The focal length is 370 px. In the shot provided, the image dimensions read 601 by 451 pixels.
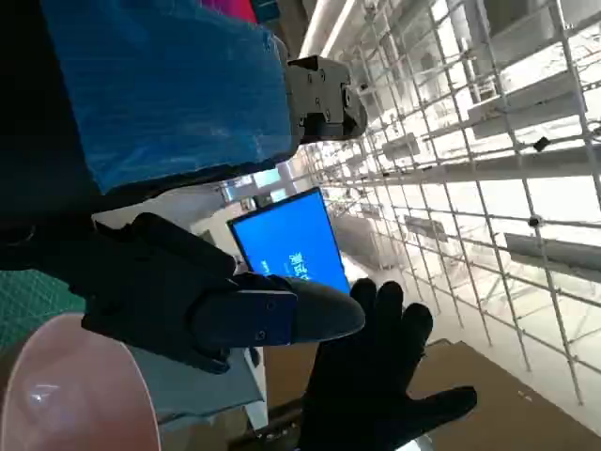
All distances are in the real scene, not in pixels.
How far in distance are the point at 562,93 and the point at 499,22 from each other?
0.76 meters

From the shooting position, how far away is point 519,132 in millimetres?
2860

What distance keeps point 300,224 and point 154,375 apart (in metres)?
0.71

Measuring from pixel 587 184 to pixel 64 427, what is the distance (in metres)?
3.08

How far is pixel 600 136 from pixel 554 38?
684 mm

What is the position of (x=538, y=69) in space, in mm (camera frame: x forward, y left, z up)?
(2537, -1667, 1100)

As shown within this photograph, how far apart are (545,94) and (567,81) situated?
0.619 feet

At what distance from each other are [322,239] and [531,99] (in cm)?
221.2

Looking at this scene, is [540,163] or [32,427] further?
[540,163]

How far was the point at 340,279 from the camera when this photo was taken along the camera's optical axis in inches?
59.50

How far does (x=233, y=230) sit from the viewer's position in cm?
137.4

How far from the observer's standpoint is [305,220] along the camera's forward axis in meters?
1.42

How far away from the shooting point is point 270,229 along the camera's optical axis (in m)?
1.40

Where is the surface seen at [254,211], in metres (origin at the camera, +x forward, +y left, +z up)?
(1.377, 0.168, 0.060)

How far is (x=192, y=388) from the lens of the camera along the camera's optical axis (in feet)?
3.75

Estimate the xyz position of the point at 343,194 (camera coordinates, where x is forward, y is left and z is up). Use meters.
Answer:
(6.016, -0.717, 0.552)

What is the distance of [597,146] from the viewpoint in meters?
2.25

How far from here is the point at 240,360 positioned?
1.11 m

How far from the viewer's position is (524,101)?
8.873ft
